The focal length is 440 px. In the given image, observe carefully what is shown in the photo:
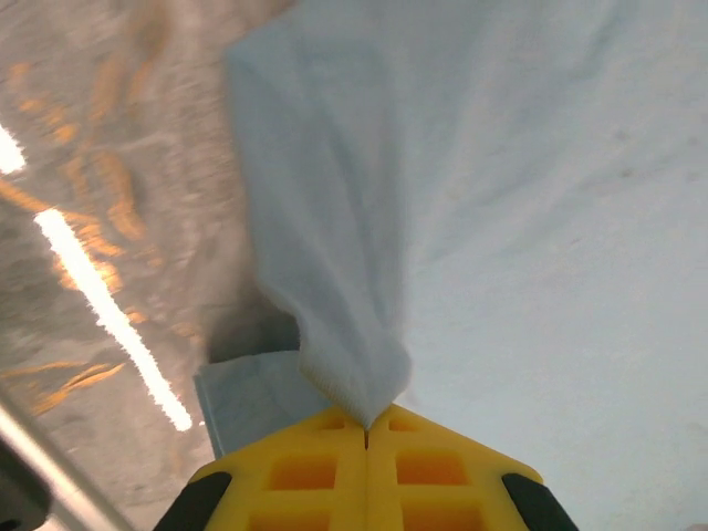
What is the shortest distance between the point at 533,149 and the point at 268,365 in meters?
0.171

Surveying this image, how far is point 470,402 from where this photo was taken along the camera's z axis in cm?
28.3

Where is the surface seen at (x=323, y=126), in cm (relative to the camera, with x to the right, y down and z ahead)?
(-1.5, -6.0, 18.6)

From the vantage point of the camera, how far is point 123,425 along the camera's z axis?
8.11 inches

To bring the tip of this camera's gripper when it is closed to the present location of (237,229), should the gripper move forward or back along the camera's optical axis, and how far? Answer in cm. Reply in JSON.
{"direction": "forward", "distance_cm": 9.5}

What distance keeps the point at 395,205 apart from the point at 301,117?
5.9 cm

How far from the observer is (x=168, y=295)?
0.618 ft

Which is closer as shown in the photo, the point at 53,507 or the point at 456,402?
the point at 53,507

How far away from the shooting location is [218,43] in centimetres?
15.8

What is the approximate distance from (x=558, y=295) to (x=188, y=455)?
0.764 ft

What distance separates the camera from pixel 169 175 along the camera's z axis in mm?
170

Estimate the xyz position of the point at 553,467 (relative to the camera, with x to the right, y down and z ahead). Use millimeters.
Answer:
(158, 164, 349)

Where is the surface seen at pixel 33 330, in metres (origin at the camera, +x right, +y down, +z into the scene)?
(-0.133, 0.026, 0.175)

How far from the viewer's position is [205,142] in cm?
16.9

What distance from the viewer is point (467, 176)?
21.5 cm

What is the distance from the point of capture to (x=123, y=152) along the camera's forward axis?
161 millimetres

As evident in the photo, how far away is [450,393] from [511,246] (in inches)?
3.94

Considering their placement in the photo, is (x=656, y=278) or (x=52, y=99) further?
(x=656, y=278)

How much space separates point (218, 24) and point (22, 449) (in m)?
0.201

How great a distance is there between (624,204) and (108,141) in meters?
0.271

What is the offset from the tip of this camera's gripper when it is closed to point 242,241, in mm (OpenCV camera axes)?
(-53, -46, 98)

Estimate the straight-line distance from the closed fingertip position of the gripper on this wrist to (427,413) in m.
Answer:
0.194

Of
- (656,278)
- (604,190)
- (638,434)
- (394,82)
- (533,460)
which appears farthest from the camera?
(638,434)

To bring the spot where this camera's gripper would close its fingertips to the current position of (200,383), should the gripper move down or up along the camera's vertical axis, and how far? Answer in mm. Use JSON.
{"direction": "down", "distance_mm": 20}

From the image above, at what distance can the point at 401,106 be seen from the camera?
0.190 meters

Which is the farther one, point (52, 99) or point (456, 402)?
point (456, 402)

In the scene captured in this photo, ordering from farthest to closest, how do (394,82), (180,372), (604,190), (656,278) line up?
1. (656,278)
2. (604,190)
3. (180,372)
4. (394,82)
